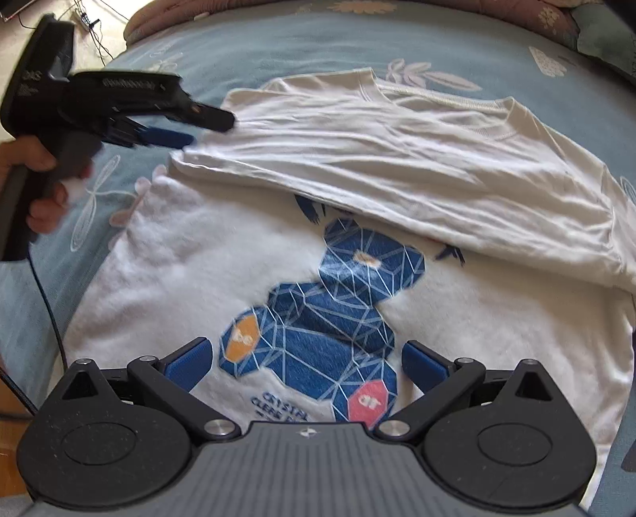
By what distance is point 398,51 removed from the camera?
303 mm

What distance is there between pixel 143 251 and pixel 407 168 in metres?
0.215

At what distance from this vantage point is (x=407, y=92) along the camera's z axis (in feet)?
0.809

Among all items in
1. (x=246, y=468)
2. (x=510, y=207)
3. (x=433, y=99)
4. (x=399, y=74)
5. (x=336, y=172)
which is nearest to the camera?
(x=246, y=468)

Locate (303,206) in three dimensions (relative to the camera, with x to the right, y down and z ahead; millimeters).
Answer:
(-3, -47, 205)

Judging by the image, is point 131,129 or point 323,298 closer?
point 323,298

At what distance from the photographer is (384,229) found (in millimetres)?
182

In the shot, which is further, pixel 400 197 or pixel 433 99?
pixel 433 99

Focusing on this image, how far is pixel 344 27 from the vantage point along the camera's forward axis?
1.226ft

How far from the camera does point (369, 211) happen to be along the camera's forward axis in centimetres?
18.6

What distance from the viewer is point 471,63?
26.8 cm

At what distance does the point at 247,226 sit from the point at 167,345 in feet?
0.327

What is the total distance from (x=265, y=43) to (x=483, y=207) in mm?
443

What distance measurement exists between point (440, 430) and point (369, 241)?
0.139 meters

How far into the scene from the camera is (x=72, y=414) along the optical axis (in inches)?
1.93

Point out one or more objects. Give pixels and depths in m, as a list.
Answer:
- shirt (190, 278): 0.195 m
- bed (247, 52): 0.376 m

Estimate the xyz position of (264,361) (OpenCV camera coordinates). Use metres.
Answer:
(-0.024, 0.049, 0.161)

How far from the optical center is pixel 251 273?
0.616 feet
